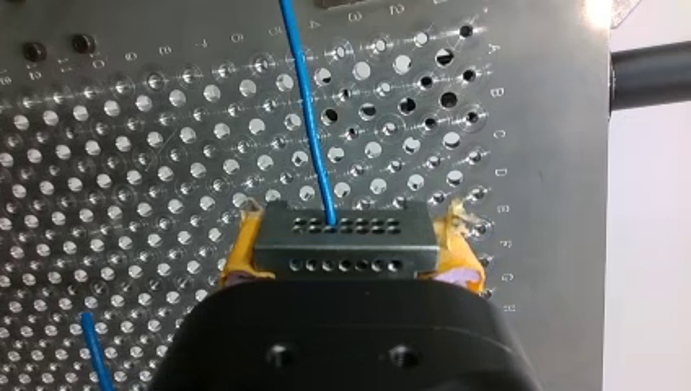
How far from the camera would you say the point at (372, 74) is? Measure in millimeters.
243 mm
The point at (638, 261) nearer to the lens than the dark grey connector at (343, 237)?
no
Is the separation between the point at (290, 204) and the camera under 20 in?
yes
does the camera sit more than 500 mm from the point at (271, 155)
no
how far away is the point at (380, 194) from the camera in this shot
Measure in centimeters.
26.6 cm
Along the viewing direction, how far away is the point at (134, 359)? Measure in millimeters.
338 mm
